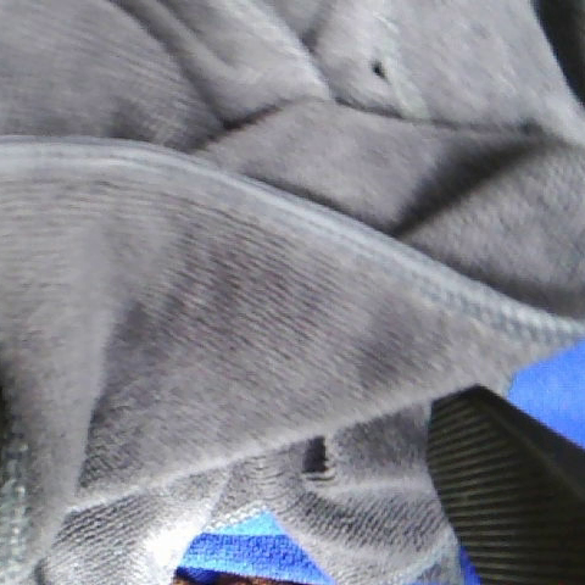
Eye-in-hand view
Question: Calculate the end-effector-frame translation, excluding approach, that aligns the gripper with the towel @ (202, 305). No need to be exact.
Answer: 4 mm to the left and 28 mm up.

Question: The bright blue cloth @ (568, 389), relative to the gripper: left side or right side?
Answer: Right.

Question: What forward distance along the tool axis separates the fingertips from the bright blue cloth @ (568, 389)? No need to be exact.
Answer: Around 25 mm.

